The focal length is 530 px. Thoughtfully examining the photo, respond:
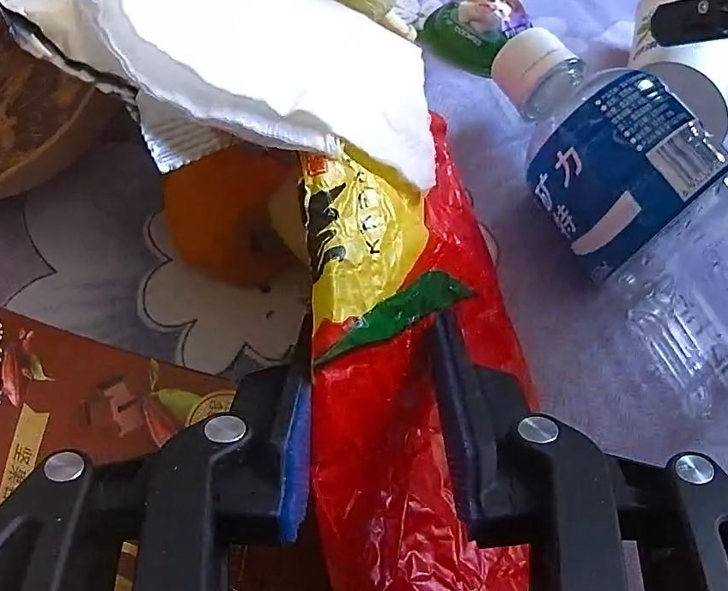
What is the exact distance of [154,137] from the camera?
0.308ft

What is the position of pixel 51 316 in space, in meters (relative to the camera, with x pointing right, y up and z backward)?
(-0.099, -0.010, -0.148)

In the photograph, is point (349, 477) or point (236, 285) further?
point (236, 285)

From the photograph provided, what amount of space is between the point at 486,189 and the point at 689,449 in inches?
4.90

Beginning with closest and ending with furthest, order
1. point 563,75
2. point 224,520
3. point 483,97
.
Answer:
point 224,520
point 563,75
point 483,97

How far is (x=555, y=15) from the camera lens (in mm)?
247

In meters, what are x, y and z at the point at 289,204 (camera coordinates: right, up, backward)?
(-0.017, 0.021, -0.119)

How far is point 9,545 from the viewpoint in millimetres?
55

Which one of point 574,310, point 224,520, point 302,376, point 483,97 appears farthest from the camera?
point 483,97

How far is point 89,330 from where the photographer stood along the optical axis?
0.148 meters

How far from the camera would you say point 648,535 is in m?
0.068

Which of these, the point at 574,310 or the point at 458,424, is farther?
the point at 574,310

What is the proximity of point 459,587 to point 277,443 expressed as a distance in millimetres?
53

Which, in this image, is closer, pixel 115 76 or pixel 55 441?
pixel 115 76

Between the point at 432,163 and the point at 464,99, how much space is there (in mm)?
97

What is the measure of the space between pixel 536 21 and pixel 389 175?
0.191 meters

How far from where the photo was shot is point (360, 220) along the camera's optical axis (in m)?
0.108

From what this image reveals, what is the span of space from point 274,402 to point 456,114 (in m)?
0.155

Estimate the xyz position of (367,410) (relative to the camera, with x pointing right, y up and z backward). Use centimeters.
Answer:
(0.1, -2.3, -10.3)

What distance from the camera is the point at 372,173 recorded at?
0.370 feet

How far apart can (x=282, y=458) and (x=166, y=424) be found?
54mm

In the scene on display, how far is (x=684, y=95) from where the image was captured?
17.8 cm

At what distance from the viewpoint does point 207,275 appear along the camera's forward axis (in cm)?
16.1
